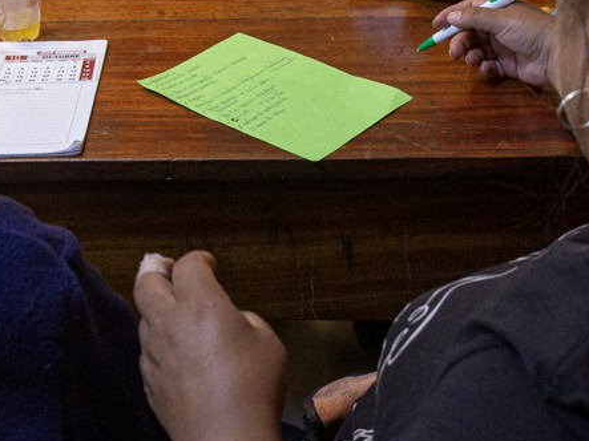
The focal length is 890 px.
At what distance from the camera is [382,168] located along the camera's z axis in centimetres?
107

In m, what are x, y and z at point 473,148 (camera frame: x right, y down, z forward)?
(0.21, -0.09, 1.07)

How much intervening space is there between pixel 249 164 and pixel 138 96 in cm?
20

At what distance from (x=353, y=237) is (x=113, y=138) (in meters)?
0.37

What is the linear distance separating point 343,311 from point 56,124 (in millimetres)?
533

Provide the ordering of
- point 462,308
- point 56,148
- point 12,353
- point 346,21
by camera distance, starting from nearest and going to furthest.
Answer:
1. point 12,353
2. point 462,308
3. point 56,148
4. point 346,21

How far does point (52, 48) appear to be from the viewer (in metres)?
1.23

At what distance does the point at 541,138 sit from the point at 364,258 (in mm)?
322

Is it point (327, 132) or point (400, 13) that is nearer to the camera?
point (327, 132)

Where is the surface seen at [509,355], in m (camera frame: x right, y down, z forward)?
(0.12, 0.08, 0.53)

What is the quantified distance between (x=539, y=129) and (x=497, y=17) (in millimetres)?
168

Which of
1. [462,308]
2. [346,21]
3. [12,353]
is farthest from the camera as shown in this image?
[346,21]

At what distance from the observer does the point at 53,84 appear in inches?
45.9

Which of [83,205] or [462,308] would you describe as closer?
[462,308]

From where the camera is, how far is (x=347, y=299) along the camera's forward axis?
1359mm

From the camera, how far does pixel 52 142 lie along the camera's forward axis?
1073mm

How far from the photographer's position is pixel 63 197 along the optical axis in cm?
116

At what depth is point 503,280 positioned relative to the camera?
77 centimetres

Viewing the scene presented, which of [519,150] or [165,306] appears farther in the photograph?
[519,150]

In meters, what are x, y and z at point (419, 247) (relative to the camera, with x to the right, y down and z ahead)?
(0.18, 0.04, 1.28)

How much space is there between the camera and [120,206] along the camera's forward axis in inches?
46.8

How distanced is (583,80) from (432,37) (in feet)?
1.96

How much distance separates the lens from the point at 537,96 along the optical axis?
3.84ft
